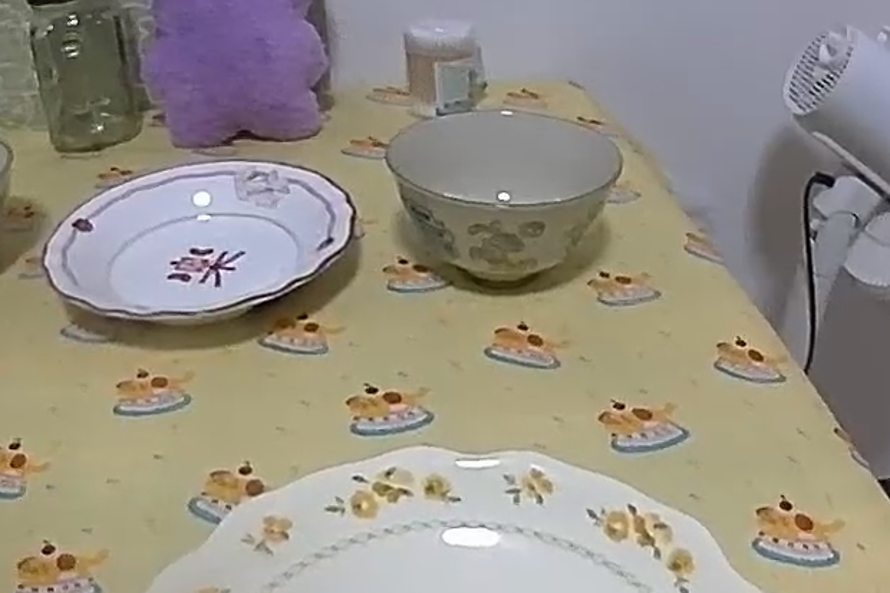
Can you estimate how wide the wide bowl at pixel (521, 207) actually is?
(A) 23 mm (B) 49 mm (C) 102 mm (D) 212 mm
(C)
